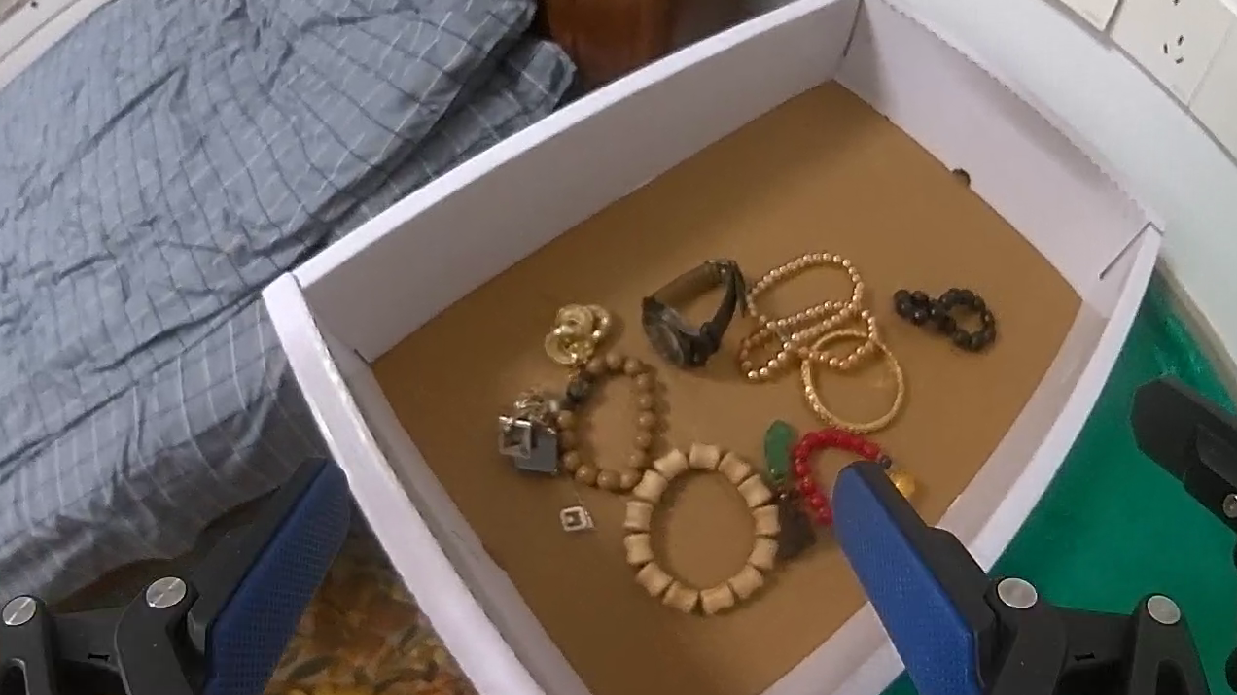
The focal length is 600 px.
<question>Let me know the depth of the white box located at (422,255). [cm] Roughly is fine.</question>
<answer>The white box located at (422,255) sits about 32 cm away.</answer>
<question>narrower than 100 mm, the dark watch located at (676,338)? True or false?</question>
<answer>true</answer>
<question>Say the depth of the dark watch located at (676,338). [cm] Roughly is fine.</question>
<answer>Depth: 32 cm.</answer>
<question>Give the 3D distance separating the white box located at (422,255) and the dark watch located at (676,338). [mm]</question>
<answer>approx 146 mm</answer>
